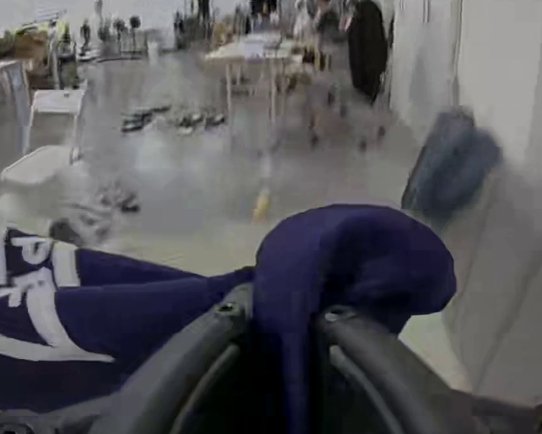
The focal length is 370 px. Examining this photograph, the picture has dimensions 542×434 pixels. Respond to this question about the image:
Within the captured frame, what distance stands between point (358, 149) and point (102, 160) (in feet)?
6.75

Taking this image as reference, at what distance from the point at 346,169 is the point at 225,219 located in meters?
1.01

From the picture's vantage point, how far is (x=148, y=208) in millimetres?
2136

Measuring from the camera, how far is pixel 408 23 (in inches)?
91.84

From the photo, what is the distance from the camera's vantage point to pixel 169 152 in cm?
284.7

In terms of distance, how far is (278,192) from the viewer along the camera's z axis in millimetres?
2296

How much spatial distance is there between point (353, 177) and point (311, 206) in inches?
18.47

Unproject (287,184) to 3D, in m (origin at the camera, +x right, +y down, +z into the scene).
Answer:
(0.109, -0.211, 2.378)

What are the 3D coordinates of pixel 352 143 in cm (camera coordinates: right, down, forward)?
(68.5, -60.5, 298.7)

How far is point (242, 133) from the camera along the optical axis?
10.545 feet

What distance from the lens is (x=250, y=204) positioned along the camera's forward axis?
7.149 feet

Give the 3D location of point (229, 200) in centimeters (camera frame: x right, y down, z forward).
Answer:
(-25.2, -9.7, 221.2)

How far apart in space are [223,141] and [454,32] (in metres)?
2.02

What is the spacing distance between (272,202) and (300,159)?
0.66 m

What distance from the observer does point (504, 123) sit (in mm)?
1335

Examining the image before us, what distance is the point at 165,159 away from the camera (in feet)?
9.02

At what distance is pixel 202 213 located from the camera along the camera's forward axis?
209.4cm
